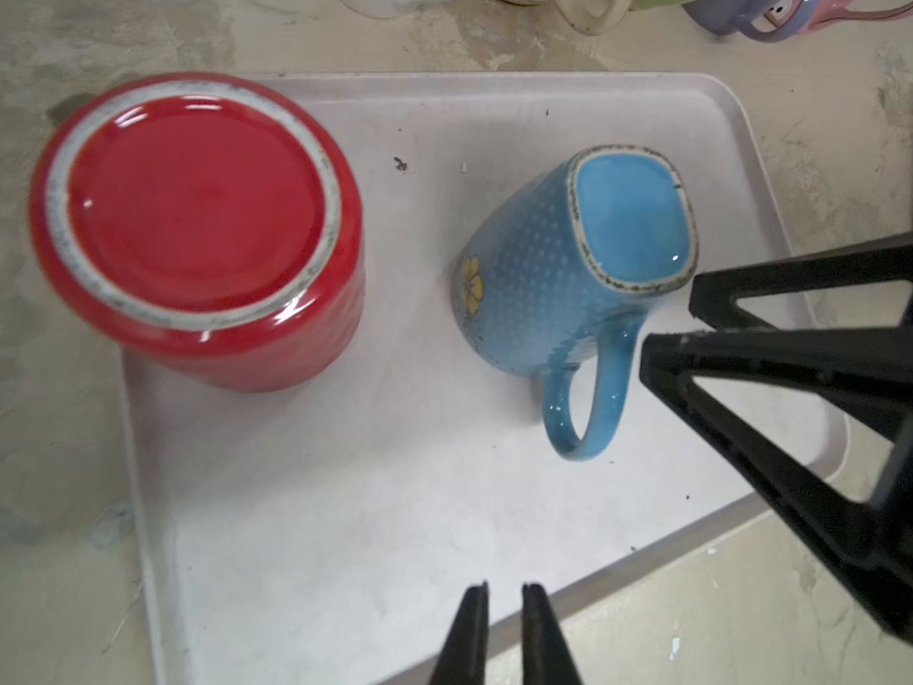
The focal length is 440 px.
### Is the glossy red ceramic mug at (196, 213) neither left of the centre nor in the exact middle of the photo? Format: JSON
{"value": "no"}

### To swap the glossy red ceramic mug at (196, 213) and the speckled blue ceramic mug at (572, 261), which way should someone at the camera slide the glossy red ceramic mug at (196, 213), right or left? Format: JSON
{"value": "right"}

